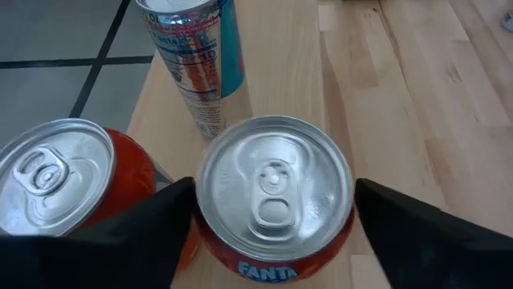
Would the blue-and-white can at [192, 48] remain out ahead of the end effector after it moves 4 cm forward?
A) No
B) Yes
Answer: B)
teleop check: sideways distance from claw to the Fanta can at [273, 200]?
Answer: 0.5 cm left
Is the blue-and-white can at [192, 48] left or right of the gripper, and by how much?
A) 4.7 cm left
B) 4.7 cm right
Answer: A)
